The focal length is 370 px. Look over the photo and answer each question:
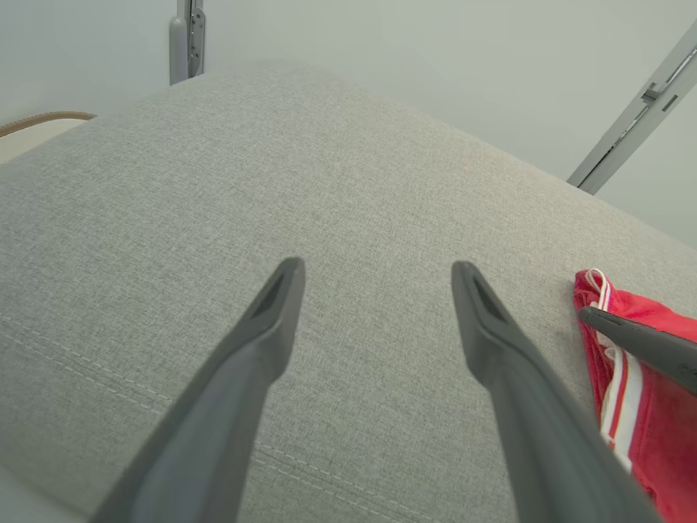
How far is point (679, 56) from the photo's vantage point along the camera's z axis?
61.7cm

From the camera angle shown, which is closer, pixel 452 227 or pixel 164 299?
pixel 164 299

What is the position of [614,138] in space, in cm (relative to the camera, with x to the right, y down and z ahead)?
(57.1, -26.5, 74.1)

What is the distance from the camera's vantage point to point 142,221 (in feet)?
0.80

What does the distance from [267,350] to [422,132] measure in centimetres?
41.7

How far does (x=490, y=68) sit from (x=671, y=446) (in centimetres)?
74.8

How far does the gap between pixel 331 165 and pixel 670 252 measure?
0.44 metres

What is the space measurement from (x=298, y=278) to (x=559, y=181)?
20.06 inches

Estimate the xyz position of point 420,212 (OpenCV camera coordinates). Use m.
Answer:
(0.064, -0.043, 0.319)

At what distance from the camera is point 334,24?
31.12 inches

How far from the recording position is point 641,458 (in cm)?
20.9

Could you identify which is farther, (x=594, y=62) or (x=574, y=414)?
(x=594, y=62)

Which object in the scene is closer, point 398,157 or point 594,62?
point 398,157

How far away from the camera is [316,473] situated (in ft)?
0.64

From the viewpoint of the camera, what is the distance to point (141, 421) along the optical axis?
7.62 inches

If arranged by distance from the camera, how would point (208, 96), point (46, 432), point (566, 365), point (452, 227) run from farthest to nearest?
point (208, 96) > point (452, 227) > point (566, 365) > point (46, 432)

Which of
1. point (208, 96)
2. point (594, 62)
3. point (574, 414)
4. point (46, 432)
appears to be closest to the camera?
point (574, 414)

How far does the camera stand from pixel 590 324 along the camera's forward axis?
0.25 meters

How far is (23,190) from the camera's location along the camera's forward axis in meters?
0.24

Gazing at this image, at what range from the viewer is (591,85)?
0.70 m

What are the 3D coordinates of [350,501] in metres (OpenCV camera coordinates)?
(0.001, 0.126, 0.193)

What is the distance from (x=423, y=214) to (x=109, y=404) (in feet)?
0.84

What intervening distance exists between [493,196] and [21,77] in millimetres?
678
